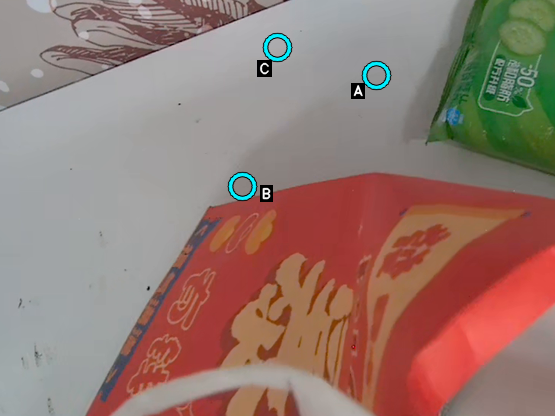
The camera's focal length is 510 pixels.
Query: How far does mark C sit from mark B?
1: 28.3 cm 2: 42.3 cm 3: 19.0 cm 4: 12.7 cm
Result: 4
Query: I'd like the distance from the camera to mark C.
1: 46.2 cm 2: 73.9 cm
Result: 1
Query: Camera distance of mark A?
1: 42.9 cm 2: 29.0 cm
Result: 1
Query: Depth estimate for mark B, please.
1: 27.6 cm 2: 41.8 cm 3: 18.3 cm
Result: 2
